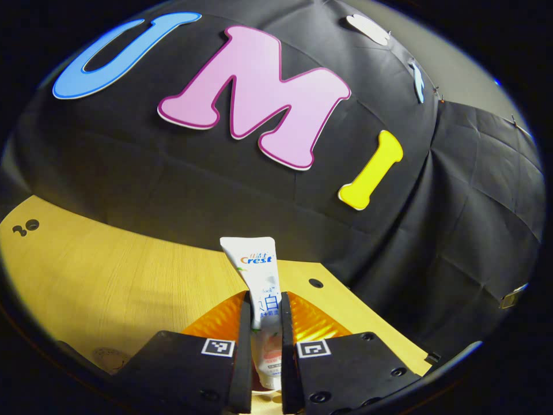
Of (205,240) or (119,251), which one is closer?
(119,251)

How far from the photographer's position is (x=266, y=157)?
0.398 m

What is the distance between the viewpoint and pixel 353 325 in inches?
14.24

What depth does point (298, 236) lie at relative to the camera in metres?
0.569

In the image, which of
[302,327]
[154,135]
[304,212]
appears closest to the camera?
[302,327]

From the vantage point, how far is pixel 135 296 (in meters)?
0.217

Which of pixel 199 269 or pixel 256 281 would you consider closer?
pixel 256 281

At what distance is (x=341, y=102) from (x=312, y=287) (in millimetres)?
596

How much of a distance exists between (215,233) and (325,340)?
1.457ft

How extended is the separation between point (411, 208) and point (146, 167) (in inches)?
36.22

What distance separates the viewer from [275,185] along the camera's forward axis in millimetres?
447

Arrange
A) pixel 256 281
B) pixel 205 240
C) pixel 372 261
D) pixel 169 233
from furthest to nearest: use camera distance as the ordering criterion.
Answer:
pixel 372 261 > pixel 205 240 > pixel 169 233 > pixel 256 281

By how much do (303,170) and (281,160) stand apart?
0.222ft

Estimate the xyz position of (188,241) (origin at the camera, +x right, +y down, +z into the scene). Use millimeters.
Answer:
(-239, 102, 451)

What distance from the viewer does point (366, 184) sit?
0.545m

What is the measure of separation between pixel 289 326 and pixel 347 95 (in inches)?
20.88

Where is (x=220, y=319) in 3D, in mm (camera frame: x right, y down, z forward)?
(-33, 75, 87)

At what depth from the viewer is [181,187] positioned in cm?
36.3

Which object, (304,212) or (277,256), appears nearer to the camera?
(304,212)

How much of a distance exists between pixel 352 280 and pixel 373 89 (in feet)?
2.852

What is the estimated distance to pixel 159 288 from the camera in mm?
272

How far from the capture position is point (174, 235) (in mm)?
428

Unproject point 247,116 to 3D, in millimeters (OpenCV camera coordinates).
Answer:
(-56, -211, 330)
